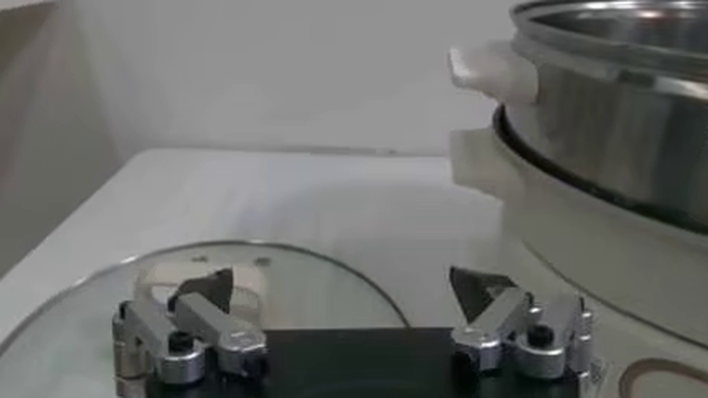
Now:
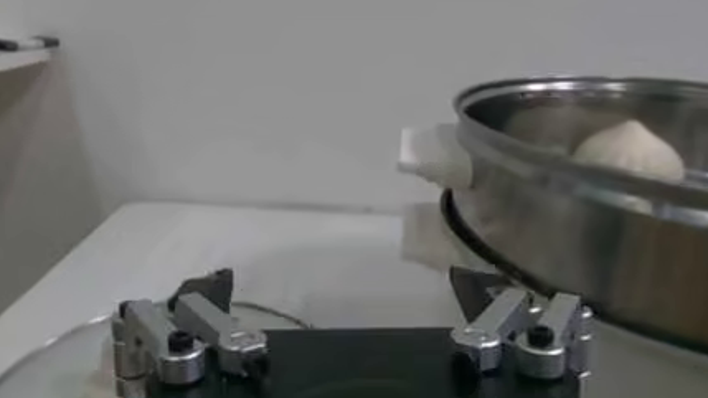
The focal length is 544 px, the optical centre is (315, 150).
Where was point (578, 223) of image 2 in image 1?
[662, 125]
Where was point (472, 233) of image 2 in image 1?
[535, 153]
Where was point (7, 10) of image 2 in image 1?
out of view
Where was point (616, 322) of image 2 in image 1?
[703, 231]
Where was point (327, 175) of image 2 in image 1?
[349, 116]
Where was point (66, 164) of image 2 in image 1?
[79, 109]
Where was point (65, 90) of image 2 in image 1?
[75, 31]
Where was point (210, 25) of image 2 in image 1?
out of view
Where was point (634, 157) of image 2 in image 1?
hidden
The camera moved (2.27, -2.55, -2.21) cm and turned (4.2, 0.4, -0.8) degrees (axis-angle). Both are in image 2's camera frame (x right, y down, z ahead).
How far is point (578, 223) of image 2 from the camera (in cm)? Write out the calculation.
Match in image 1: (662, 125)
Lens distortion: small
Without the rotation = (662, 125) rotated by (-4.2, -0.4, 0.8) degrees = (657, 170)
Disparity in x = 657 - 578 = 79 px
Pixels from centre = 657 - 315 = 342 px
Depth = (focal length · move right - pixels from centre · move ahead) / disparity = (544 · 2.27 - 342 · (-2.21)) / 79 = (1234.88 - (-755.82)) / 79 = 1990.7 / 79 = 25.2 cm
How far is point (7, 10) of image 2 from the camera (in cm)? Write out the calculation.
Match in image 1: out of view, so can't triangulate
Depth by eye ≈ 71.2 cm
